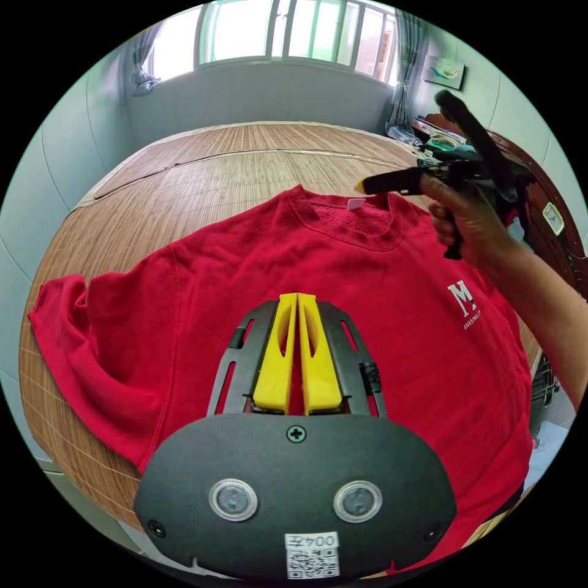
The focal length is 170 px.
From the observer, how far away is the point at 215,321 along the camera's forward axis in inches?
5.55

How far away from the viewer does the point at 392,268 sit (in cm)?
19.2

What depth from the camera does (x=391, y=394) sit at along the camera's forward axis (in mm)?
121

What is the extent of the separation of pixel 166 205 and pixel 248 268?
242 mm

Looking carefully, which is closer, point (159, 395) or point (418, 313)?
point (159, 395)

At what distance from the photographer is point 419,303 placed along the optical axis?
171mm

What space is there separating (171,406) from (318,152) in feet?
2.01

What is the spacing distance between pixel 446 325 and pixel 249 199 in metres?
0.33

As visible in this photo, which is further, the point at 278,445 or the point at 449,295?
the point at 449,295

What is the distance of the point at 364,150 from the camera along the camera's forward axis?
479mm

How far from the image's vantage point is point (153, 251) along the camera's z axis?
18.4 centimetres

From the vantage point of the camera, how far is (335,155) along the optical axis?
395 millimetres

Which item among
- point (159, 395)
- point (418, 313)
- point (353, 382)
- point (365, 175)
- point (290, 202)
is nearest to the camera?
point (353, 382)

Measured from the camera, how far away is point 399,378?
5.08 inches

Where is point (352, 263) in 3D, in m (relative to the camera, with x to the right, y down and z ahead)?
(0.062, -0.040, 0.186)

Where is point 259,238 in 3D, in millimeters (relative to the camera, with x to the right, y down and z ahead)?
(-44, -70, 191)

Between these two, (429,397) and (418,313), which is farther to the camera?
(418,313)

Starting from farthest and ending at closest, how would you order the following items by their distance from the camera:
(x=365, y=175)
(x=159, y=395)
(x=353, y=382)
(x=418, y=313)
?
(x=365, y=175), (x=418, y=313), (x=159, y=395), (x=353, y=382)

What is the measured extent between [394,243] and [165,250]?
0.30 meters

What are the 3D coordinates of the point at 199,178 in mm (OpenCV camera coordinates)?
(-207, -256, 280)

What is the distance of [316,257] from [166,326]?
0.17 meters

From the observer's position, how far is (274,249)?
184 mm

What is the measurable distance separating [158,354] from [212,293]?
0.08 metres
